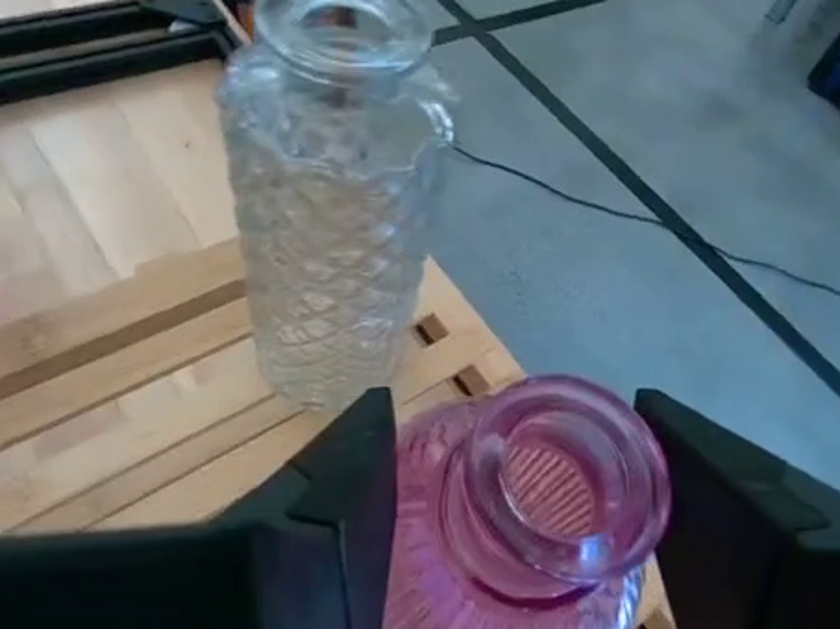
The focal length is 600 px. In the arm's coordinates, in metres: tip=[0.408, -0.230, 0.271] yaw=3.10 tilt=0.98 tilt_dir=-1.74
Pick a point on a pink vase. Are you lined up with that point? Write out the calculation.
Pink vase: at (517, 509)
Going straight down, the gripper lands at: (517, 432)
Offset right in the picture ≈ -0.006 m
Offset up in the picture ≈ -0.020 m
Picture right, in the arm's axes = (cos(yaw), sin(yaw)) = (cos(3.10), sin(3.10)) = (-0.999, 0.042)
Picture up, in the arm's axes = (-sin(yaw), cos(yaw)) = (-0.042, -0.999)
Move = offset right × picture right + offset up × picture up = -0.006 × (-0.999, 0.042) + (-0.020) × (-0.042, -0.999) = (0.007, 0.020) m
New position = tip + move = (0.408, -0.230) + (0.007, 0.020) = (0.415, -0.210) m
Distance to move = √(0.007² + 0.020²) = 0.021 m
Lined up (within 0.02 m)? 0.021 ≥ 0.02, so no
